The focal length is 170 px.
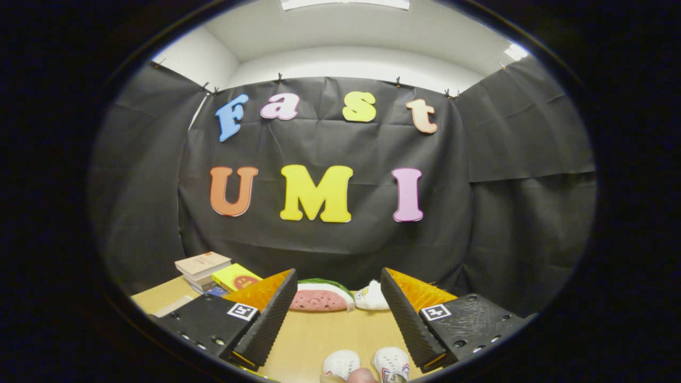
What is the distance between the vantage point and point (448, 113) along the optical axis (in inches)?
33.41

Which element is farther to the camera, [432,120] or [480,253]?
[432,120]

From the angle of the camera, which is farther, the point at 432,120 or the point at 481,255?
the point at 432,120

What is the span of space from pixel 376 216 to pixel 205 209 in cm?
99.4

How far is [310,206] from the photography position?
81.6 centimetres

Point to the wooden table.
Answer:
(324,332)

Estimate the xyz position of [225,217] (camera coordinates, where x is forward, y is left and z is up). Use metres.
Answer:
(0.785, 0.671, -0.145)

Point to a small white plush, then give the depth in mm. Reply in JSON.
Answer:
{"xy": [371, 298], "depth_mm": 500}

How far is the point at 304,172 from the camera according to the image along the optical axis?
0.835m

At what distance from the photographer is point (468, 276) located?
0.686m

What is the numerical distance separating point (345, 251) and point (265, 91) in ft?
4.170

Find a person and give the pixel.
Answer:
(363, 376)

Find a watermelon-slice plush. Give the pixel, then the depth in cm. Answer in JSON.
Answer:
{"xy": [321, 297], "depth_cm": 49.3}

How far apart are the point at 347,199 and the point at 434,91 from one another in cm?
108.5

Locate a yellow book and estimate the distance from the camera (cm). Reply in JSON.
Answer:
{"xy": [236, 277], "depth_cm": 51.4}

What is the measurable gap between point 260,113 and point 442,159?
1133 millimetres

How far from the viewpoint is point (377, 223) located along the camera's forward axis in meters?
0.800

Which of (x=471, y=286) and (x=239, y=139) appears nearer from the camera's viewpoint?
(x=471, y=286)

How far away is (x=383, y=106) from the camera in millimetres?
878

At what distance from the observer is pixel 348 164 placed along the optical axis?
841 mm

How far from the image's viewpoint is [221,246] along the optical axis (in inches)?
29.80

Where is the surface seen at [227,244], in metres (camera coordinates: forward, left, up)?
(0.763, 0.668, -0.319)
